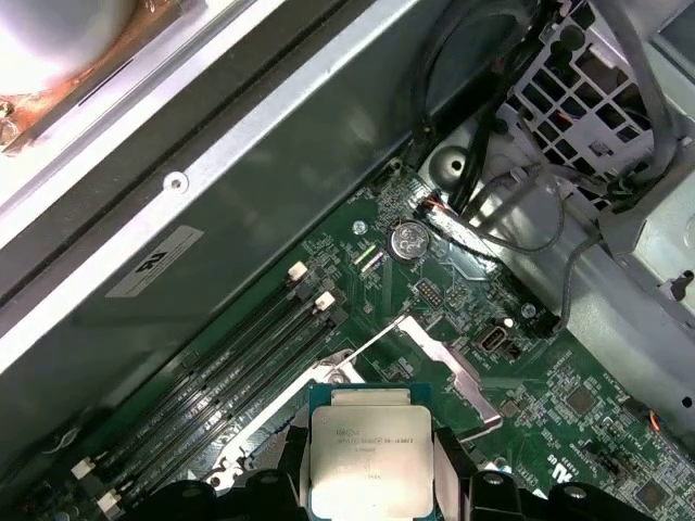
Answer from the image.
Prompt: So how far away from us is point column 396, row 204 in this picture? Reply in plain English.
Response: Depth: 0.236 m.

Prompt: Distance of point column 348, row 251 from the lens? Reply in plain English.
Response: Close to 0.234 m.

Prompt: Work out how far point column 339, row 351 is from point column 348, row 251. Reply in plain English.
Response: Close to 0.054 m.

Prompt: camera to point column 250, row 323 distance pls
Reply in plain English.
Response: Approximately 0.226 m.

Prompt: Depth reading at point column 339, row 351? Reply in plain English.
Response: It's 0.228 m away.

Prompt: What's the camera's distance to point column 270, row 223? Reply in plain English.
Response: It's 0.180 m away.

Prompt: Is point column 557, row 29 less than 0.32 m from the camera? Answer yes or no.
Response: Yes

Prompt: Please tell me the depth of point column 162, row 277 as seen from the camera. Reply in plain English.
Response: About 0.138 m.

